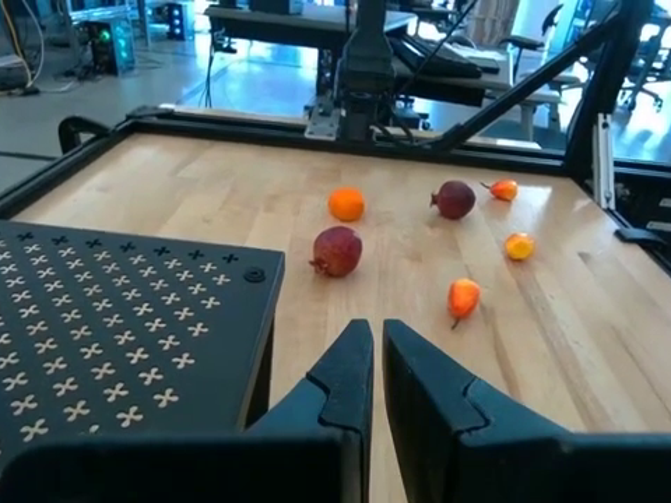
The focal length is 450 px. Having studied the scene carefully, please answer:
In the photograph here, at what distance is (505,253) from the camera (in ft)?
1.67

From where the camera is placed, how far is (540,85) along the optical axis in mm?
672

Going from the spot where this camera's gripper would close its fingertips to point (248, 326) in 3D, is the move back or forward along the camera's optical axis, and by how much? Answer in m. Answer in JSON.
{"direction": "forward", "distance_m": 0.059}

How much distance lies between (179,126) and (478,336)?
58.4 centimetres

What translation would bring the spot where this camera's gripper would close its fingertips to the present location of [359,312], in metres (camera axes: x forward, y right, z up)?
(0.289, 0.012, -0.033)

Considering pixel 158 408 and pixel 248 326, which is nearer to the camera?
pixel 158 408

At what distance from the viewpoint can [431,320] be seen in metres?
0.40

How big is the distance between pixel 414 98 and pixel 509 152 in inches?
15.71

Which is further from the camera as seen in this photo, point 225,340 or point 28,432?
point 225,340

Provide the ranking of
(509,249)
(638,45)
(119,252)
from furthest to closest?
(638,45)
(509,249)
(119,252)

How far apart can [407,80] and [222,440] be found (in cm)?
109.6

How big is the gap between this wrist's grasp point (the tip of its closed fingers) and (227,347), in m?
0.07

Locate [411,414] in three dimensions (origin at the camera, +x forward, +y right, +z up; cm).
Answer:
(7.8, 1.3, -2.8)

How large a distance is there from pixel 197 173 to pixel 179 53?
17.916 ft

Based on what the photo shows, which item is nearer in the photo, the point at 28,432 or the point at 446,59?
the point at 28,432

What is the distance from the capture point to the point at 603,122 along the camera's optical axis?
2.264 ft

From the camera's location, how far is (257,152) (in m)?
0.71

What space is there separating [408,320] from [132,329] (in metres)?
0.27

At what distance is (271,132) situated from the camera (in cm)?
75.1

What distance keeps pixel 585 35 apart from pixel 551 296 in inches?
16.76

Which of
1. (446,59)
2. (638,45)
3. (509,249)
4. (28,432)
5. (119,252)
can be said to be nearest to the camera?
(28,432)

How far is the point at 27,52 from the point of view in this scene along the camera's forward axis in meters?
4.00

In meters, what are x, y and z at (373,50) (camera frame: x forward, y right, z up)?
(0.676, 0.057, 0.299)

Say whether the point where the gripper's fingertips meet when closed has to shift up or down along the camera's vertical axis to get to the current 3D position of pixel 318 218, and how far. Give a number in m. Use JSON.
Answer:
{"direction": "up", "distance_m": 0.059}

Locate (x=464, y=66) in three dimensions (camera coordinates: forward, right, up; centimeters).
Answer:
(104.6, 29.8, 42.7)

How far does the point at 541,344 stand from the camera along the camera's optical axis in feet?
1.25

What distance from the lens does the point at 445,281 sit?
1.482 feet
